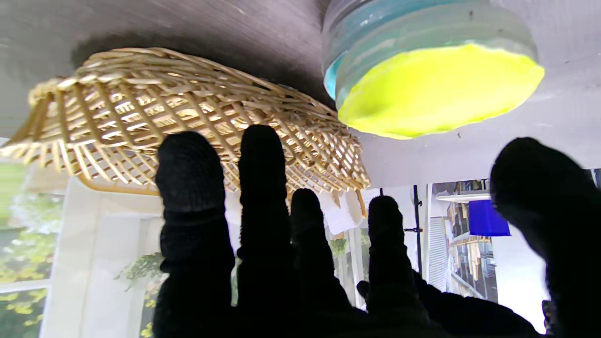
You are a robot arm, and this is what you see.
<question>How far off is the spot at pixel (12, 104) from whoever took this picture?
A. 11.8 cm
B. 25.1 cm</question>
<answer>B</answer>
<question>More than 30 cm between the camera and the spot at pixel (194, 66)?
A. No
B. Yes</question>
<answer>A</answer>
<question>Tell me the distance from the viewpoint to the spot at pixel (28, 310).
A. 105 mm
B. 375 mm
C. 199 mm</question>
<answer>B</answer>
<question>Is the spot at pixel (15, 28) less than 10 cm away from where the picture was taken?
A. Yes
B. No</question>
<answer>B</answer>
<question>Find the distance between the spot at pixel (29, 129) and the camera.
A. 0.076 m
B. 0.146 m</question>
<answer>B</answer>
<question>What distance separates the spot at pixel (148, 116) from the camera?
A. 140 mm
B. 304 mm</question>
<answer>A</answer>
